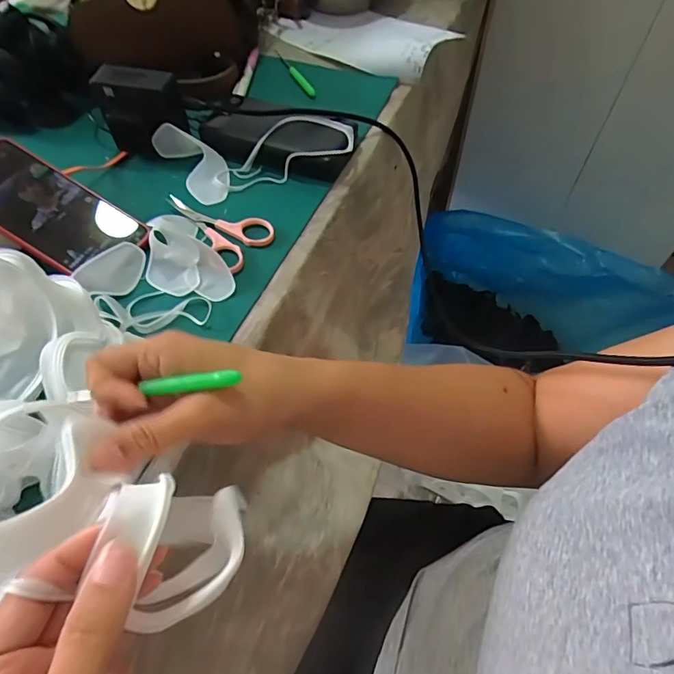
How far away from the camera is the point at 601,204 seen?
3.986 ft

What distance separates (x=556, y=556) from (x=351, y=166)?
15.35 inches

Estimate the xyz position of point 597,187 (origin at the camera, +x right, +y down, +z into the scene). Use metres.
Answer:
(0.641, -0.368, 1.169)

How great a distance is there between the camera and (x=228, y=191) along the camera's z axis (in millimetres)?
470

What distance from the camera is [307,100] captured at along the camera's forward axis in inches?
22.12

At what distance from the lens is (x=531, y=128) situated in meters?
0.994

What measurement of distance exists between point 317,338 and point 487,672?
289 millimetres

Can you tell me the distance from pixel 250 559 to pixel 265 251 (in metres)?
0.262

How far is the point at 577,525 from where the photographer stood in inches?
8.90

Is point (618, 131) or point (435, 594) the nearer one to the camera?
point (435, 594)

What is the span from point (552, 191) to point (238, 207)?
99.5 cm

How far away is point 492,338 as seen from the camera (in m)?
1.235

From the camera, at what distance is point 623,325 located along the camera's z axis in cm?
102.6

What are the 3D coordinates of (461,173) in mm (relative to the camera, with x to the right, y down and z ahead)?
(286, -373, 1086)

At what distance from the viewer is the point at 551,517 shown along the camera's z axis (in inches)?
9.52

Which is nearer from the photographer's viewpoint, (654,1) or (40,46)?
(40,46)

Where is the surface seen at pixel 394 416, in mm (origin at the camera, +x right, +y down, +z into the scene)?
(37, 52, 307)

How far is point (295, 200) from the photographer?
46.9cm

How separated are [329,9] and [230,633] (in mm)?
736

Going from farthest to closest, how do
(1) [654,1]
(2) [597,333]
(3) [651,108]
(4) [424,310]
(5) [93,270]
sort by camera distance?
(4) [424,310]
(2) [597,333]
(3) [651,108]
(1) [654,1]
(5) [93,270]

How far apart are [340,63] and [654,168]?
0.902 m

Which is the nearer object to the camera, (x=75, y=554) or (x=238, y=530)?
(x=75, y=554)

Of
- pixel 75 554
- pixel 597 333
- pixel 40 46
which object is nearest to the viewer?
pixel 75 554
